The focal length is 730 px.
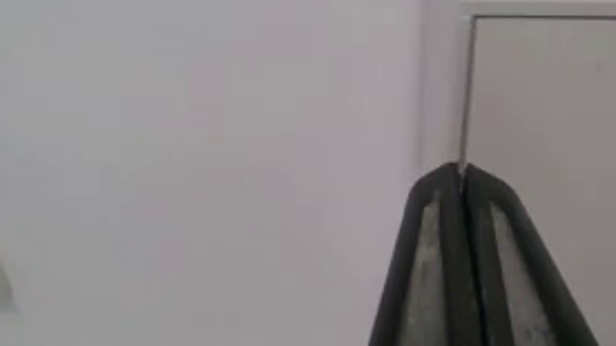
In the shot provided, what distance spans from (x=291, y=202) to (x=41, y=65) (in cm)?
29.0

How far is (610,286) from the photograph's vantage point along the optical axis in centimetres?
53.8

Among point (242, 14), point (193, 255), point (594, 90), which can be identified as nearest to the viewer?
point (594, 90)

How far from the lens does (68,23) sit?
74.0 centimetres

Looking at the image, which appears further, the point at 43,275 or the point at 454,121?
the point at 43,275

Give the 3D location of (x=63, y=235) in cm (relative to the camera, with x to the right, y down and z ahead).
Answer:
(-28.4, 7.6, 90.2)

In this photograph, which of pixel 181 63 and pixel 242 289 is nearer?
pixel 181 63

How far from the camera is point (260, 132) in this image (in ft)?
2.604

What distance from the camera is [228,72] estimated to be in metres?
0.755

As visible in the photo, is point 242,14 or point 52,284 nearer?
point 242,14

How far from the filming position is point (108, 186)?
85.3 centimetres

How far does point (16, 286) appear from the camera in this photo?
959 millimetres

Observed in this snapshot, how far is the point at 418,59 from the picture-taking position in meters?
0.727

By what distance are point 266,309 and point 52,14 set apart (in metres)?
0.434

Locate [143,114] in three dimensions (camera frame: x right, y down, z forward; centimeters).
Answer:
(-16.7, -5.9, 79.3)

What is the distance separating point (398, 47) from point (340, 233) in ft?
0.819

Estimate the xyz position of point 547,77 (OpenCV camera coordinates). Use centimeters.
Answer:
(14.5, -5.8, 42.9)

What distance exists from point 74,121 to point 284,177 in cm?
22.5

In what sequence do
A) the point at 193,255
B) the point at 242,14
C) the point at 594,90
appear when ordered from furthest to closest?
the point at 193,255 → the point at 242,14 → the point at 594,90

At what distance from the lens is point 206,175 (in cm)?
83.2

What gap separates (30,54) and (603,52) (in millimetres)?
562

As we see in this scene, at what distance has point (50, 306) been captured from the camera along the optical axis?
3.200ft

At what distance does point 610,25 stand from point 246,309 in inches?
25.90
